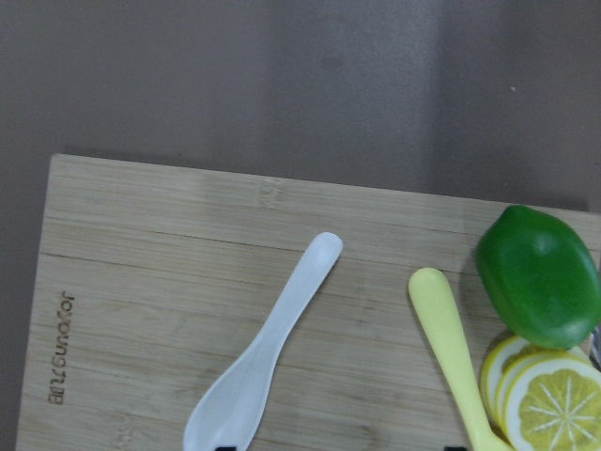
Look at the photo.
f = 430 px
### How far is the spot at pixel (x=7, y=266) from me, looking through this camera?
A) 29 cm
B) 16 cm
A

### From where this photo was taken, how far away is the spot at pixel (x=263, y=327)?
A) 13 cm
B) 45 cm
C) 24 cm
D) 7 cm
C

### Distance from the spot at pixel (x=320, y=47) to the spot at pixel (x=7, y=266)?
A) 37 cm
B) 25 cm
B

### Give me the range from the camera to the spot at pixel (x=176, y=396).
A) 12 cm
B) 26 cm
B

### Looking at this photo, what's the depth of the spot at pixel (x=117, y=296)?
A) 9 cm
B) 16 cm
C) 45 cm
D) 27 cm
D

